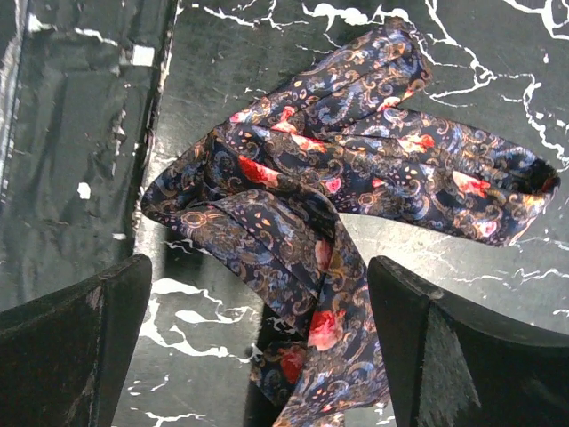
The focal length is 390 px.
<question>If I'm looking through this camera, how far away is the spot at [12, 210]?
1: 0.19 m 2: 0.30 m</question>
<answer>1</answer>
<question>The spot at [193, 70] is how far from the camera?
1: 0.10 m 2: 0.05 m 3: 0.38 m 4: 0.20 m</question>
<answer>4</answer>
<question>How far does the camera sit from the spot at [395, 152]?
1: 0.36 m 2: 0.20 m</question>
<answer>2</answer>
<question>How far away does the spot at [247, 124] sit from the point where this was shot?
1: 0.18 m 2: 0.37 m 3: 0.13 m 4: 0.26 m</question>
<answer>1</answer>
